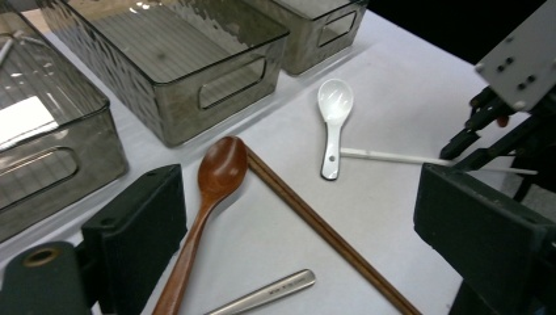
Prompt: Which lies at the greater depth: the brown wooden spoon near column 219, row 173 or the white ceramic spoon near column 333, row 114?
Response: white ceramic spoon

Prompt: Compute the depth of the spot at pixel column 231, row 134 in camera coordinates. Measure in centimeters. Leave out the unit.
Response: 29

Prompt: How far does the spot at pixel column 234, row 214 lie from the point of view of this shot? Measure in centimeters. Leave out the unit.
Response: 24

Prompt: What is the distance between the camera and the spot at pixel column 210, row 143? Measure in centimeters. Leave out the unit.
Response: 28

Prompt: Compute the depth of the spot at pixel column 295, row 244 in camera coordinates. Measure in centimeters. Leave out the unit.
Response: 23

